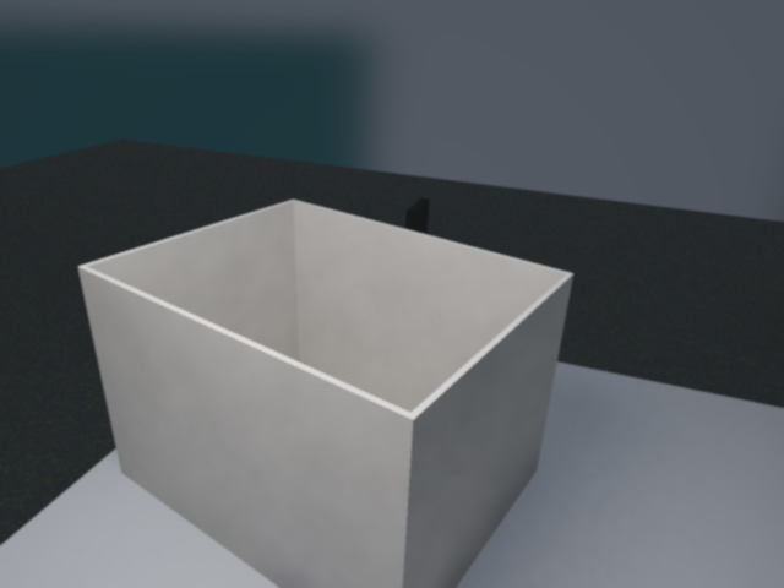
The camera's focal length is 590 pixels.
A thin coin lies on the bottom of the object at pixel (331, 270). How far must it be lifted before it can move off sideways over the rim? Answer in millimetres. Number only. 231
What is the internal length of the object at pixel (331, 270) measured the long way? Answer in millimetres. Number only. 342
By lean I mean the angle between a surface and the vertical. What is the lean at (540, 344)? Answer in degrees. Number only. 0
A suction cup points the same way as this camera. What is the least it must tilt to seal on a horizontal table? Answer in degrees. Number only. 64
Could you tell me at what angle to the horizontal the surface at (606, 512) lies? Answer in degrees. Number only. 0
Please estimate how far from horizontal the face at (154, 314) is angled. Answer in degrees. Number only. 90
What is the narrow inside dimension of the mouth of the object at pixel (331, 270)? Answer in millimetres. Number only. 262
